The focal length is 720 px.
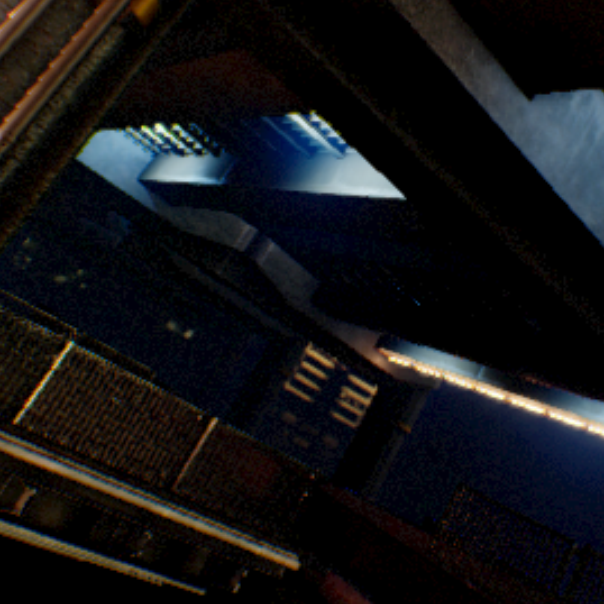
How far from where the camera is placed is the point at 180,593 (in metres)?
15.4

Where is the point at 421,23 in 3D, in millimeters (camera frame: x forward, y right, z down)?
(9173, 1603, -3763)

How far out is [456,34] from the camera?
9.51m

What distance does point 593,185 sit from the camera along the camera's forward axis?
11.5 m

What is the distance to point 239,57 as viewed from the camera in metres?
15.4

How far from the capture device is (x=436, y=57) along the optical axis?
9412 millimetres

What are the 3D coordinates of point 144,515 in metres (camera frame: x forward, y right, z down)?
(11.74, -2.20, 3.07)

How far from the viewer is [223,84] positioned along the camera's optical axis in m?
17.3

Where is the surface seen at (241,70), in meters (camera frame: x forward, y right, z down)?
(15.97, -1.28, -5.21)

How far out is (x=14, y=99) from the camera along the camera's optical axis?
7.66 metres

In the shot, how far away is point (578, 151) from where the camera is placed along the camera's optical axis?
36.7 feet

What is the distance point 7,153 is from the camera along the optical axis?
7.41 m
